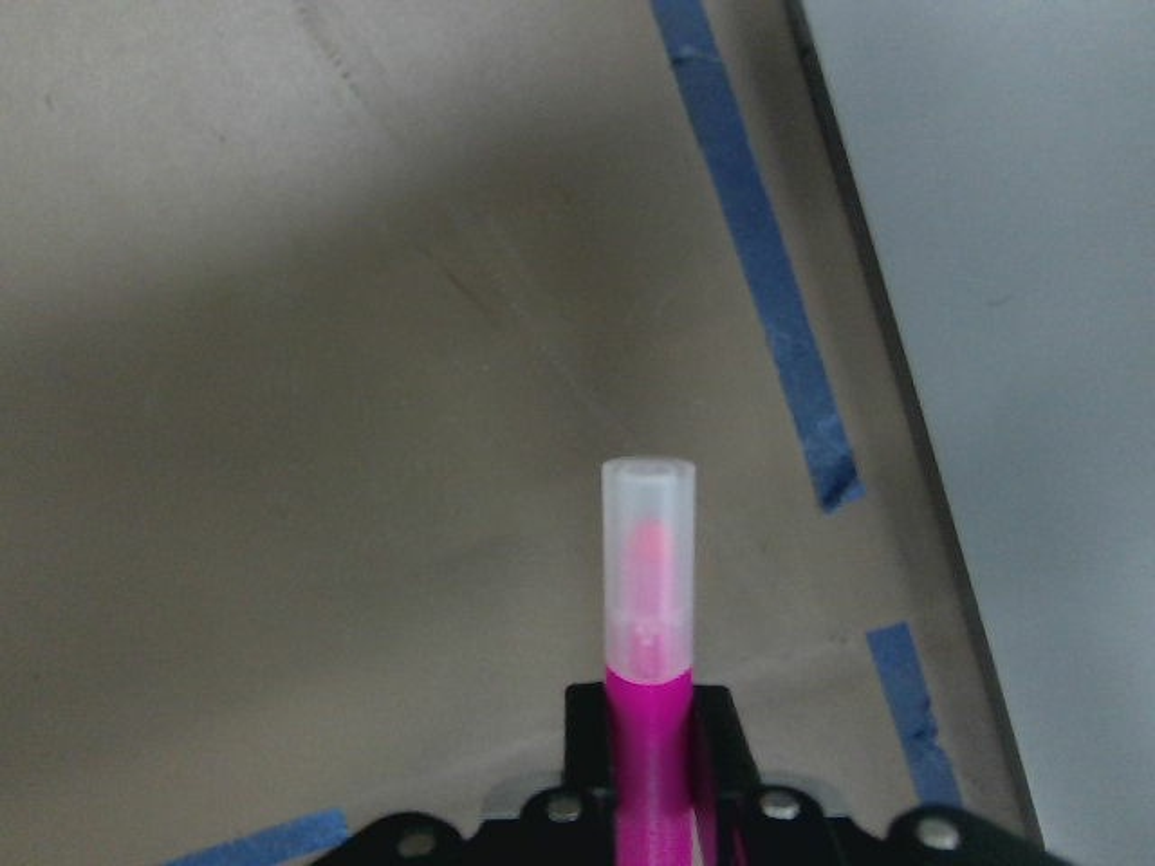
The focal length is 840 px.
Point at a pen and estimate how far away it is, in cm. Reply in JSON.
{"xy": [646, 491], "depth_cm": 14.3}
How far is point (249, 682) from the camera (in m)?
0.198
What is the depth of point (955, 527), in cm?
18.2
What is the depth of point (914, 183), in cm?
16.9
